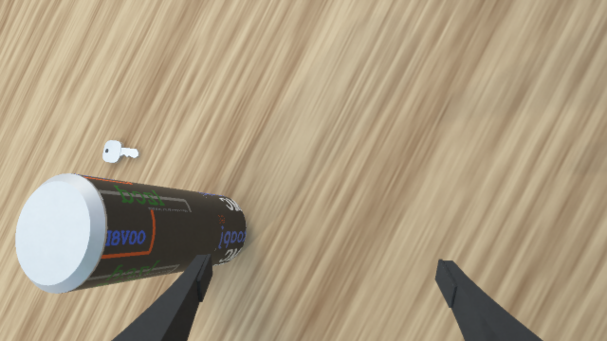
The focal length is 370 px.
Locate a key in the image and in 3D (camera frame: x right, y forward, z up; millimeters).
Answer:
[118, 152], at (-164, 327, 16)

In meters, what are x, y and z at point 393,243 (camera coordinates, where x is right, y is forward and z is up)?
(0.059, 0.241, -0.048)

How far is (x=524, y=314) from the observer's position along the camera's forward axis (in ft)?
0.694

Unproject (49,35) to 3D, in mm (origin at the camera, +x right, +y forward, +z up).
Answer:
(-266, 386, 142)

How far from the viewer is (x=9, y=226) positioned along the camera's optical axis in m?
0.365

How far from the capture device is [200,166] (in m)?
0.300

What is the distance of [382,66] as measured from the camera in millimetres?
261

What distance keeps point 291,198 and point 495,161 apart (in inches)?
5.38

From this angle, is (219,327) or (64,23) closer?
(219,327)

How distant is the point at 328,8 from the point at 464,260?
0.669 feet

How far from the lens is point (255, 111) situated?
0.952 ft

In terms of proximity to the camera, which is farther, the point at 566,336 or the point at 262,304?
the point at 262,304

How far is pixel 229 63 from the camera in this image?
1.001ft

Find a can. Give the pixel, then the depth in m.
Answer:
(120, 231), 0.164 m

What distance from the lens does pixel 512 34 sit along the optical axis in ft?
0.771

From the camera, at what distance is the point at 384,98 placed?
0.843 feet

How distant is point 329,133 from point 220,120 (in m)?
0.093

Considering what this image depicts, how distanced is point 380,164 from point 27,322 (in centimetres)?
34.9

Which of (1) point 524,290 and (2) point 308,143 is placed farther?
(2) point 308,143
